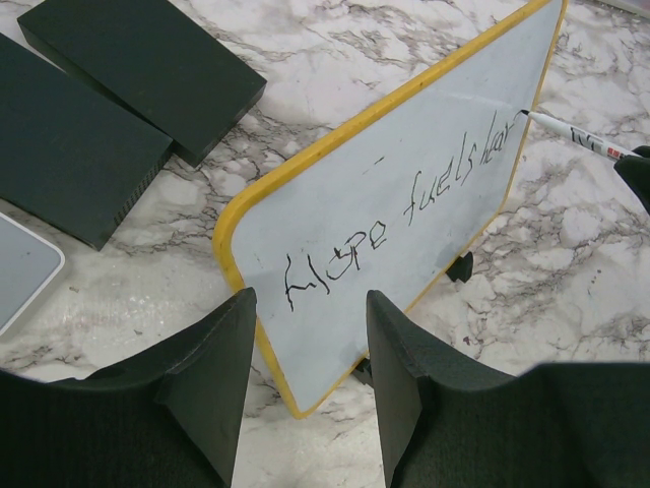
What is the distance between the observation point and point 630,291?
19.35 inches

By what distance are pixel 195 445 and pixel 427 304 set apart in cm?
32.2

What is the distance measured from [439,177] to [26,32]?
0.32m

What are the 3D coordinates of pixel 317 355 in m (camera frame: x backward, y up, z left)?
(-0.254, -0.068, 0.007)

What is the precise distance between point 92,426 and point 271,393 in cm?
27.6

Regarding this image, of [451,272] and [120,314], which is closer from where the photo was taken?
[120,314]

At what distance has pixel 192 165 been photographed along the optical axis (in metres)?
0.33

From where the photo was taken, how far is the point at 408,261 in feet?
0.96

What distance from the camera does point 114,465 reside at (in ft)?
0.19

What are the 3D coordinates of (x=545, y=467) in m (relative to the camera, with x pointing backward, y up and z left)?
(-0.033, -0.019, -0.019)

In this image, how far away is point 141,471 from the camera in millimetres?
64

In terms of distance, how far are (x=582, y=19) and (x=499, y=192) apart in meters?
0.44

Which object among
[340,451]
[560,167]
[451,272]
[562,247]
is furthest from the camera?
[560,167]

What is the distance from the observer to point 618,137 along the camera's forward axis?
56.1 centimetres

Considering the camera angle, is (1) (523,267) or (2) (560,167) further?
(2) (560,167)

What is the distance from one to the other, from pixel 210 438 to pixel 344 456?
260 mm

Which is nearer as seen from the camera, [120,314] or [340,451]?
[120,314]

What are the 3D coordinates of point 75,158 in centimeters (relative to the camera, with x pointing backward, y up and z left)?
(-27.9, 6.4, 17.9)

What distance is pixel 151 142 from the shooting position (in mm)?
298

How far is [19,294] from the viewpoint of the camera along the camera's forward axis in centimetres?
24.9

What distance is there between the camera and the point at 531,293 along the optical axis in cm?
43.2

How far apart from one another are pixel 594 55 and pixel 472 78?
1.713 ft

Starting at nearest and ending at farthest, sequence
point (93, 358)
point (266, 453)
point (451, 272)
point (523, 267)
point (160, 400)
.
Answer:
point (160, 400)
point (93, 358)
point (266, 453)
point (451, 272)
point (523, 267)
